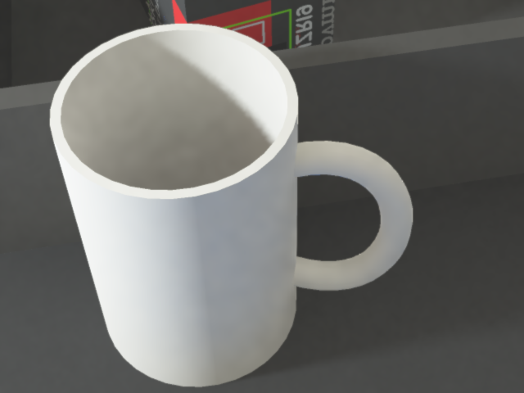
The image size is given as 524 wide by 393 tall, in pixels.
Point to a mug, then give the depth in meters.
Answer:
[219, 241], 0.259 meters

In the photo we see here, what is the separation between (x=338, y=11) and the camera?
1.450 feet

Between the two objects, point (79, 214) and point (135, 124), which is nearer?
point (79, 214)

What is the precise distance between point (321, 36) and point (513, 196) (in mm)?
105

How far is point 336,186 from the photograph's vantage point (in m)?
0.363

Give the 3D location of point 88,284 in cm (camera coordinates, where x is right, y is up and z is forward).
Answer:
(-6.6, -3.3, 34.8)

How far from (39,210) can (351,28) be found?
0.578 ft

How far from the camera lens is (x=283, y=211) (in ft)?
0.898

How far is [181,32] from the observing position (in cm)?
28.5

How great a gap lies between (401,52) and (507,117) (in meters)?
0.060

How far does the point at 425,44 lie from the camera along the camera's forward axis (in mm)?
317

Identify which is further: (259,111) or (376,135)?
(376,135)

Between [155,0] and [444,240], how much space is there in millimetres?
166

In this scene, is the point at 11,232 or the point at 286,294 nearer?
the point at 286,294

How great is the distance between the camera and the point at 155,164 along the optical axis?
0.327m

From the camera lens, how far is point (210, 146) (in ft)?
1.062

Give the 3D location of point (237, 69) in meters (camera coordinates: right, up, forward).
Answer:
(-0.008, 0.040, 0.290)

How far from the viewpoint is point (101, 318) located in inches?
13.30
